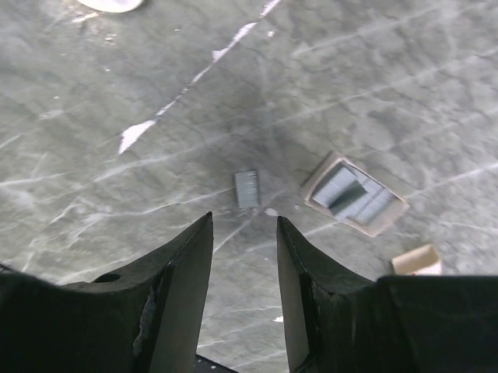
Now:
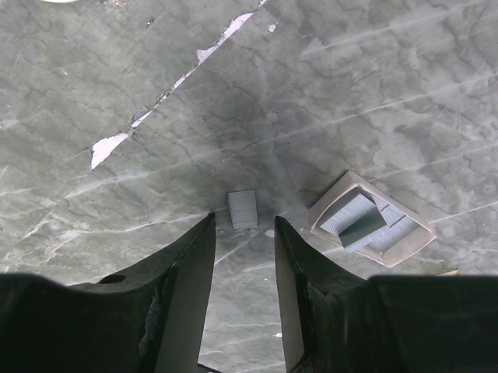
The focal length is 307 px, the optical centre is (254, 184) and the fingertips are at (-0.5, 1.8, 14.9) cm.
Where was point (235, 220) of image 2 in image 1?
[240, 199]
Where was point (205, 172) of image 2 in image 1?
[216, 155]
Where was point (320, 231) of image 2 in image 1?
[313, 203]
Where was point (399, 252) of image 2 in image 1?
[380, 224]
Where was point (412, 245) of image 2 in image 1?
[390, 218]
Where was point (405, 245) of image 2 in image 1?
[384, 218]
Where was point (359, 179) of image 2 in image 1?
[343, 156]
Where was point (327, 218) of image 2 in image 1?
[319, 191]
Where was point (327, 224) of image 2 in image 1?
[319, 196]
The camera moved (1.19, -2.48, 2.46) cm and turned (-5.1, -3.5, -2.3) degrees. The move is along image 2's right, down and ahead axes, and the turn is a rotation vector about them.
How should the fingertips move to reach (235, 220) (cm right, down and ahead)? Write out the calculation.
Match in image 1: (240, 199)
Lens distortion: small
With the camera's turn undone = (240, 199) rotated by (5.1, 3.5, 2.3) degrees = (259, 171)
Shift in y = 171 - 220 = -49 px
Pixels from centre = 171 - 184 = -13 px
Depth = (focal length · move down - pixels from centre · move ahead) / shift = (307 · (-2.48) - (-13) · 2.46) / (-49) = (-761.36 - (-31.98)) / (-49) = -729.38 / (-49) = 14.9 cm
Right of the camera = (x - centre x) · depth / focal length = (235 - 254) · 14.9 / 307 = -0.9 cm
Down from the camera = (y - centre y) · depth / focal length = (220 - 184) · 14.9 / 307 = 1.7 cm
From the fingertips = (right, down, depth) - fingertips = (-0.9, 1.7, 14.9) - (-0.5, 1.8, 14.9) = (-0.4, -0.1, 0.0) cm
Would the fingertips close on that exact spot? yes
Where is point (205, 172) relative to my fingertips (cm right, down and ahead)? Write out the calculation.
Match in image 1: (216, 155)
Lens distortion: small
With the camera's turn undone = (216, 155) rotated by (5.1, 3.5, 2.3) degrees = (236, 126)
Shift in y = 126 - 172 = -46 px
Pixels from centre = 126 - 184 = -58 px
Depth = (focal length · move down - pixels from centre · move ahead) / shift = (307 · (-2.48) - (-58) · 2.46) / (-46) = (-761.36 - (-142.68)) / (-46) = -618.68 / (-46) = 13.4 cm
Right of the camera = (x - centre x) · depth / focal length = (205 - 254) · 13.4 / 307 = -2.1 cm
Down from the camera = (y - centre y) · depth / focal length = (172 - 184) · 13.4 / 307 = -0.5 cm
From the fingertips = (right, down, depth) - fingertips = (-2.1, -0.5, 13.4) - (-0.5, 1.8, 14.9) = (-1.6, -2.3, -1.5) cm
Would the fingertips close on that exact spot? no
